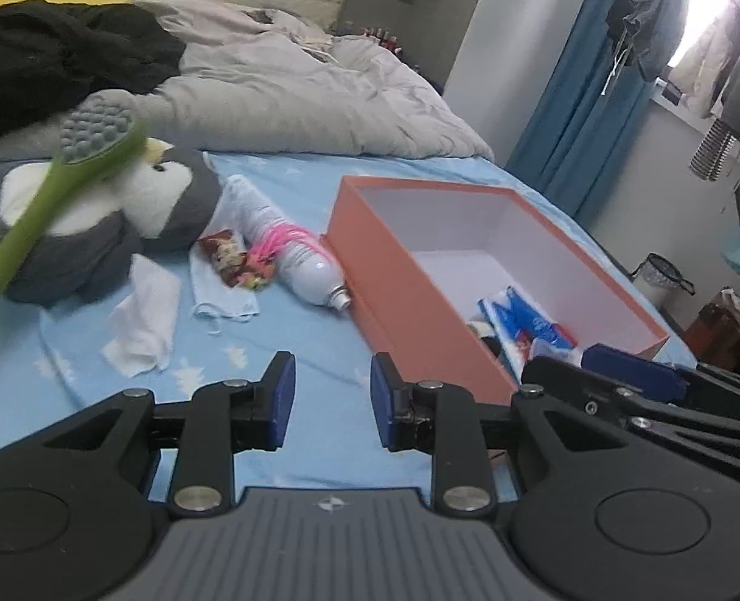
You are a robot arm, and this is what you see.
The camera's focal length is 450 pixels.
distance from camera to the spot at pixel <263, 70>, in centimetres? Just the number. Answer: 87.0
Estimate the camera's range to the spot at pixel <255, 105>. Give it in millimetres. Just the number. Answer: 685
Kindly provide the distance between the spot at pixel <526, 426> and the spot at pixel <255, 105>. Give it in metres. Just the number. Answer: 0.724
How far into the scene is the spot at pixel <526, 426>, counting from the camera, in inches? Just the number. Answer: 3.4
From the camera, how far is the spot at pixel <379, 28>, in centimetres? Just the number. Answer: 199.9
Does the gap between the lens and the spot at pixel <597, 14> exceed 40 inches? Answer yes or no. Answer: Yes.
